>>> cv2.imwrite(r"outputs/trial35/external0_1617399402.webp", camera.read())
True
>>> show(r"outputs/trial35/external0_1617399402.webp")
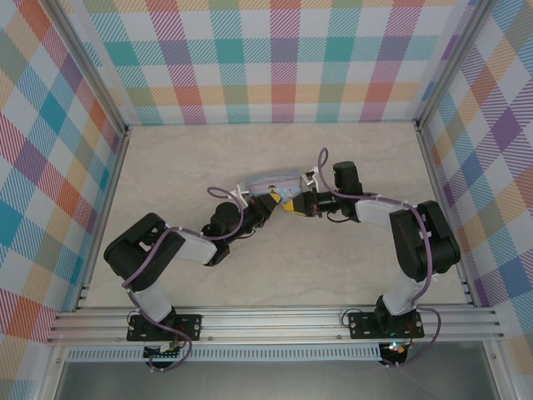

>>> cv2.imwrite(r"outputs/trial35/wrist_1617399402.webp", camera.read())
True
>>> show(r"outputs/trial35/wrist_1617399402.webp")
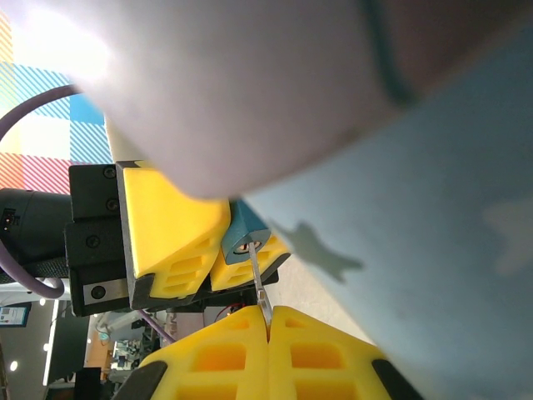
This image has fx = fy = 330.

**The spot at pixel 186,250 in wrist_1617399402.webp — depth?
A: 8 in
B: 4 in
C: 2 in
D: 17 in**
B: 4 in

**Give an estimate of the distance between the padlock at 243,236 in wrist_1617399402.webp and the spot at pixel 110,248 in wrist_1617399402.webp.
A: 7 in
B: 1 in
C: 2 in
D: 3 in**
D: 3 in

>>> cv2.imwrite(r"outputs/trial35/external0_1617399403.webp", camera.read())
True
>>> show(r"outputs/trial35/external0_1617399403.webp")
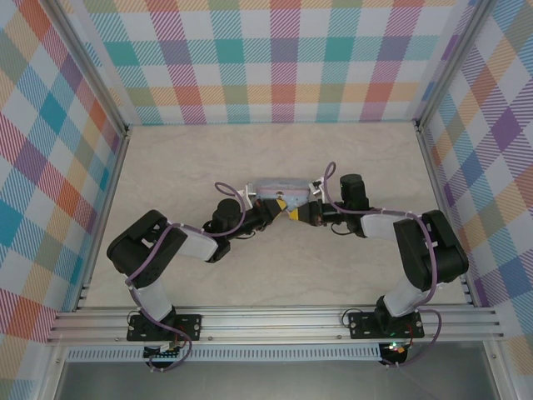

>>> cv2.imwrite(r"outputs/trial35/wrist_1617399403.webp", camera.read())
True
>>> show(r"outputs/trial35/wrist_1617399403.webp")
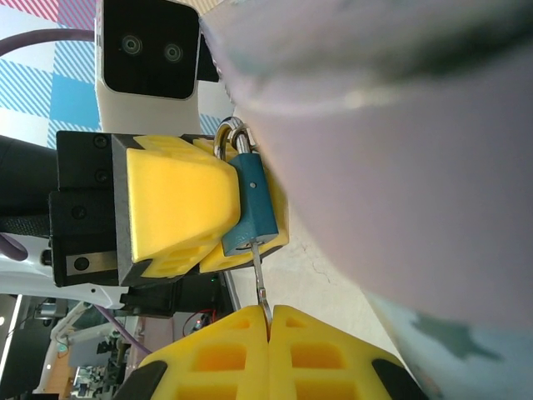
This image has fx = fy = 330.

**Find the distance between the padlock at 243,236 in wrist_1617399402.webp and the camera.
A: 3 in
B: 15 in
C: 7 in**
A: 3 in

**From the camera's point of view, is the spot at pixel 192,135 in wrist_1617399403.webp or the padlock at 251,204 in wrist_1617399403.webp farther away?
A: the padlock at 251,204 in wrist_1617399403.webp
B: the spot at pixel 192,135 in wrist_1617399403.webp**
B: the spot at pixel 192,135 in wrist_1617399403.webp

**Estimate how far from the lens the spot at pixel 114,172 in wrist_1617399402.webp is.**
6 in.

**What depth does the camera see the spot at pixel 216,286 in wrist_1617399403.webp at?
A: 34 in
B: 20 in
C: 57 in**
B: 20 in

